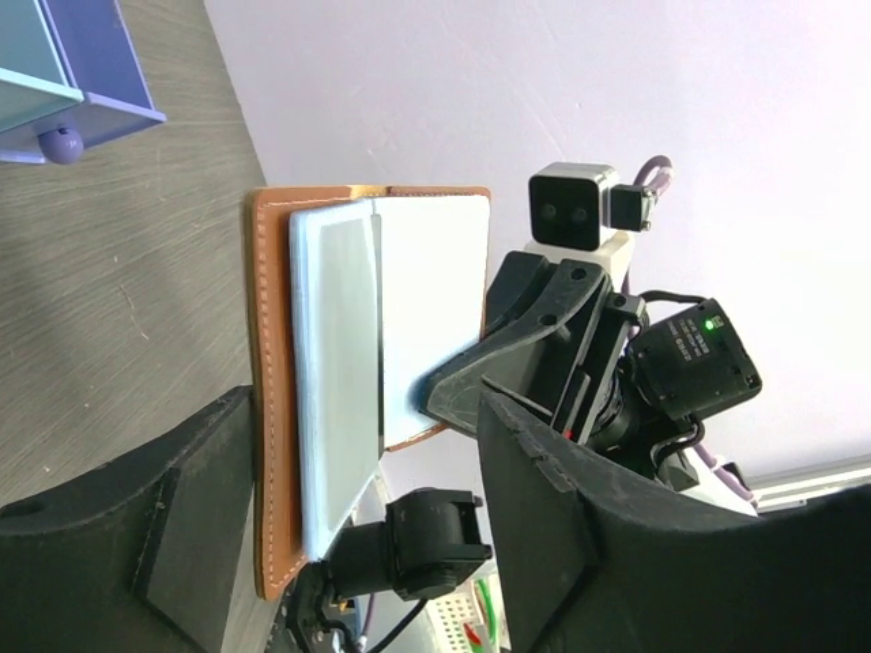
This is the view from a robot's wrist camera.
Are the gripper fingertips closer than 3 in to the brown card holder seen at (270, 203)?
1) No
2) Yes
2
